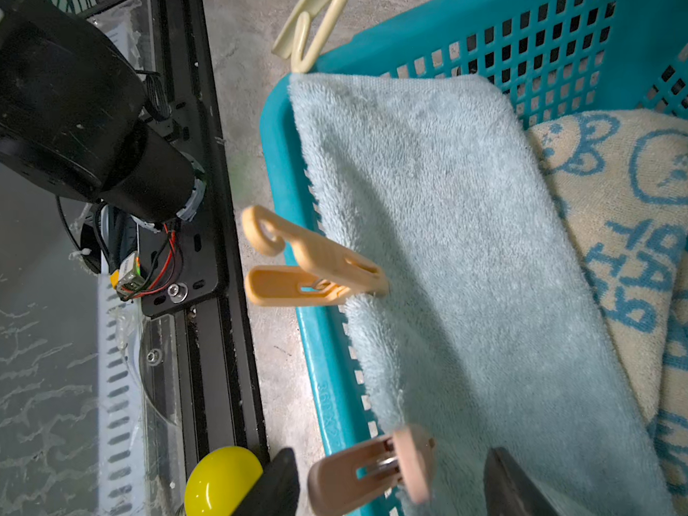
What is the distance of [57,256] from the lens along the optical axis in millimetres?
360

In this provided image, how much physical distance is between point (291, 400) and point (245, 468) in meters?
0.05

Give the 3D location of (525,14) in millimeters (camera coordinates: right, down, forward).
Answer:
(105, -129, 192)

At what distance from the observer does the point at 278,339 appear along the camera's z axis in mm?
270

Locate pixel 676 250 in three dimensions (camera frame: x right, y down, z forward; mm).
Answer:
(167, -4, 155)

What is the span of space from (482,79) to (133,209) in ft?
0.87

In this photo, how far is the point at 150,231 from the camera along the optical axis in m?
0.32

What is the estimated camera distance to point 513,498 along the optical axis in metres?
0.06

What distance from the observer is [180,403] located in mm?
275

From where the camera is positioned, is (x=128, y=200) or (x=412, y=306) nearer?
(x=412, y=306)

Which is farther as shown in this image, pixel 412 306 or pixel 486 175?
pixel 486 175

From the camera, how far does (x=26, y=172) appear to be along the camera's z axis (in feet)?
0.76

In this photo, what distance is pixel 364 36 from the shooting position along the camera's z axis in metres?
0.20

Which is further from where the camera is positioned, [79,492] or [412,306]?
[79,492]

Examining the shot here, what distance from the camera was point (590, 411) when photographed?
14.5 cm

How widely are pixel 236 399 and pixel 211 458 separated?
0.05 m

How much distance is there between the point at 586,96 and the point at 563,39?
2.13 inches

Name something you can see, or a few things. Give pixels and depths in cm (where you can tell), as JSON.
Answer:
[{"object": "orange clothespin", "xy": [308, 268], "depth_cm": 10.6}, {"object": "pink clothespin", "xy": [363, 473]}, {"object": "blue towel", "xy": [443, 258], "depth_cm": 17.0}]
